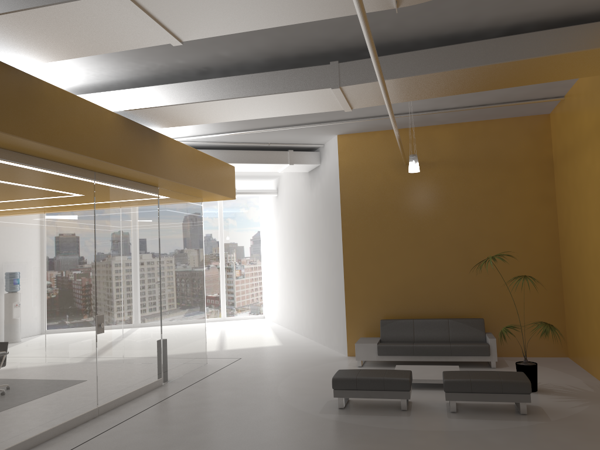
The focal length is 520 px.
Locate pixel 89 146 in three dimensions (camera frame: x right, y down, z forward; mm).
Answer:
(-2533, -950, 6265)

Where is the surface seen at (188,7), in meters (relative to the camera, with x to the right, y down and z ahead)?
(-0.93, -1.83, 4.37)

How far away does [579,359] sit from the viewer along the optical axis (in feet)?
28.4

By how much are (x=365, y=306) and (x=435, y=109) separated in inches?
158

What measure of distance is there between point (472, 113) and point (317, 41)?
449cm

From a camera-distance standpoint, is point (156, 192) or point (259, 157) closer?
point (156, 192)

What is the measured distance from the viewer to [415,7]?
537 centimetres

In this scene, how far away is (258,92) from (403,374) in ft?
13.3

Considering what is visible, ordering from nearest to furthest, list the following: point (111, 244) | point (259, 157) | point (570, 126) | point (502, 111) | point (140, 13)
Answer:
point (140, 13) < point (111, 244) < point (570, 126) < point (502, 111) < point (259, 157)

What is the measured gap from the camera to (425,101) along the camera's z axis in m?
8.64

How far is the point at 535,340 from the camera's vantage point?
9568 mm

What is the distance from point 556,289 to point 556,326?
671 mm

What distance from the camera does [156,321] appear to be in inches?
334

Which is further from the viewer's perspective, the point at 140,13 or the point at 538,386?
the point at 538,386

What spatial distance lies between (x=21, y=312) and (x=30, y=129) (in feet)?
6.59

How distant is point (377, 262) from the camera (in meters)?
10.4

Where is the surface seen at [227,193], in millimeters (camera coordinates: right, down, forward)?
(-1466, -630, 10441)

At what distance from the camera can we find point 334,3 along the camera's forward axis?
14.5 feet

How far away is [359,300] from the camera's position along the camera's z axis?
1040 cm

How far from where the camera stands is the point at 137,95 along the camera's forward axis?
6.92 metres

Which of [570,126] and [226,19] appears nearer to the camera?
[226,19]

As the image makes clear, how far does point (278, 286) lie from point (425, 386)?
8731 mm

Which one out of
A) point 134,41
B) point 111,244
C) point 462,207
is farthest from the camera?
point 462,207
